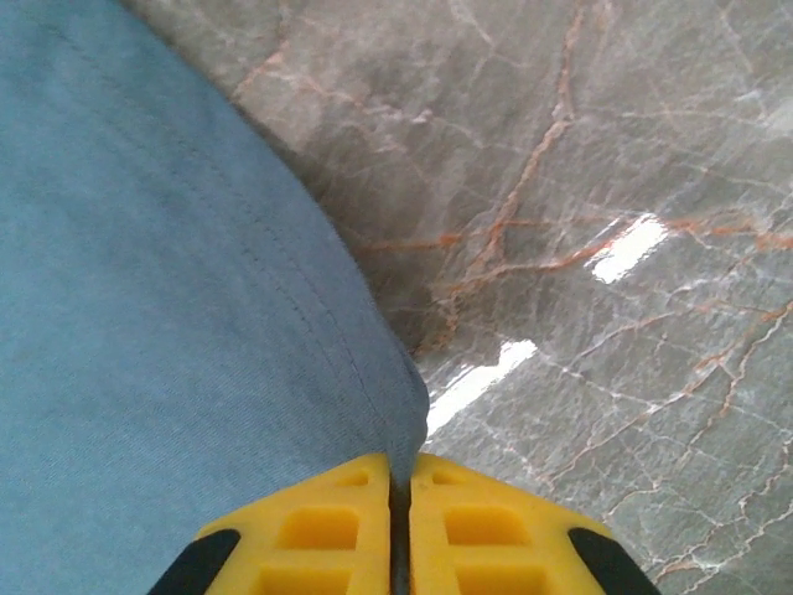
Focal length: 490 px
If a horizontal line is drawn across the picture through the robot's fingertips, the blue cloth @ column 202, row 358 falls above it.
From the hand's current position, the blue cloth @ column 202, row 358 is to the left.
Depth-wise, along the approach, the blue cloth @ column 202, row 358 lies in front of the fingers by 3.0 cm.
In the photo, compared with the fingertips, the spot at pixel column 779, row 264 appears higher.
